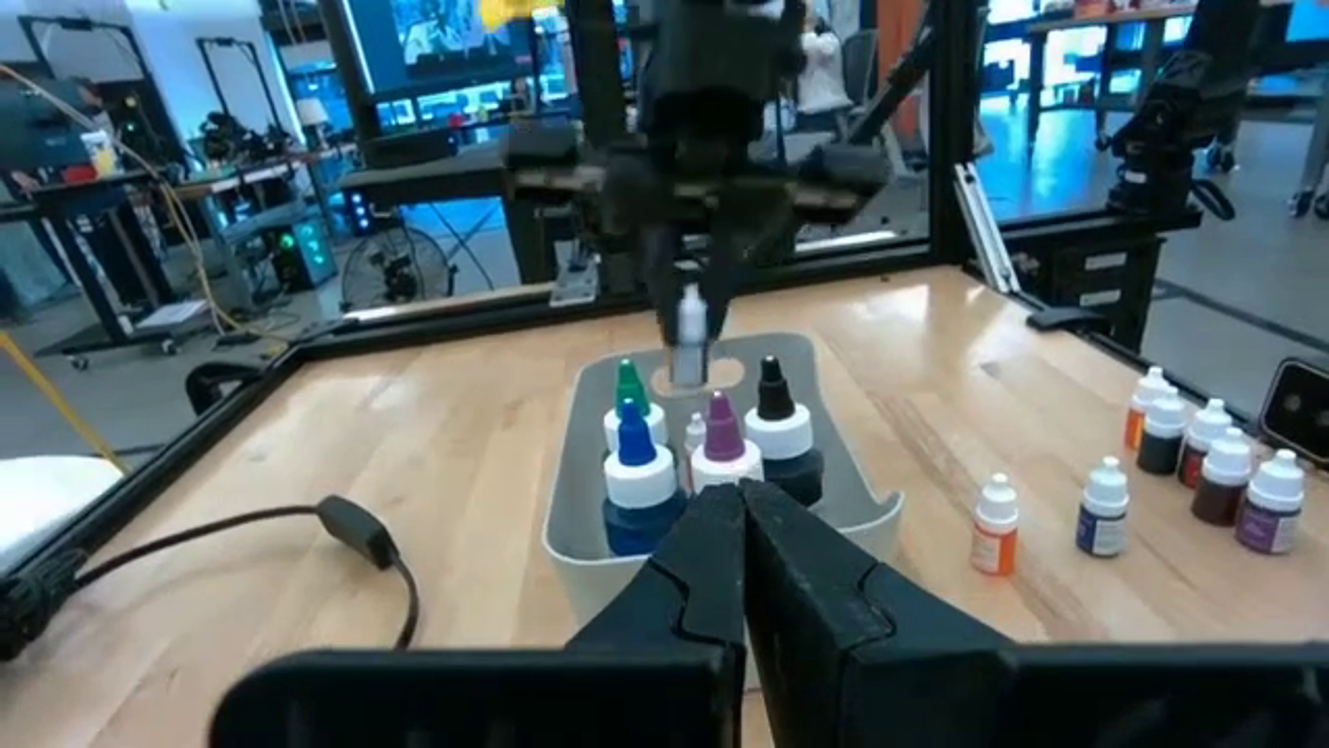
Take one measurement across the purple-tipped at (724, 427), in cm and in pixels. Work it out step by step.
True size ≈ 2.5 cm
Endpoints: (724, 395), (724, 460)
Apparent size = 460 - 395 = 65 px
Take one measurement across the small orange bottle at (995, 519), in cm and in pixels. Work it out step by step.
True size ≈ 4.8 cm
Endpoints: (991, 574), (1000, 475)
Apparent size = √((1000 - 991)² + (574 - 475)²) = 99 px
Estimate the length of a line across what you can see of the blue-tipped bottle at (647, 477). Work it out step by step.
True size ≈ 2.8 cm
Endpoints: (605, 477), (675, 477)
Apparent size = 675 - 605 = 70 px
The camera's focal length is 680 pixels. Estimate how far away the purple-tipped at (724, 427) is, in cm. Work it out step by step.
Depth = focal length × true size / apparent size = 680 × 2.5 / 65 = 26.2 cm
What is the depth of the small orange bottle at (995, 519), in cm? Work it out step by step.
Depth = focal length × true size / apparent size = 680 × 4.8 / 99 = 33.0 cm
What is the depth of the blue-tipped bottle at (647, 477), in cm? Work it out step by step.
Depth = focal length × true size / apparent size = 680 × 2.8 / 70 = 27.2 cm
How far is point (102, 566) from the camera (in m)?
0.40
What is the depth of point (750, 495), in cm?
9.9
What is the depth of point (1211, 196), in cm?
72.4
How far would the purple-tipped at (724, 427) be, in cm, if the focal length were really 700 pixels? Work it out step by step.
Depth = focal length × true size / apparent size = 700 × 2.5 / 65 = 26.9 cm
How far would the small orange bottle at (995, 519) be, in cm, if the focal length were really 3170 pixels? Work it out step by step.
Depth = focal length × true size / apparent size = 3170 × 4.8 / 99 = 153.7 cm
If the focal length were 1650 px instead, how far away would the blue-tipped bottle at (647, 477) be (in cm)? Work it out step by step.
Depth = focal length × true size / apparent size = 1650 × 2.8 / 70 = 66.0 cm
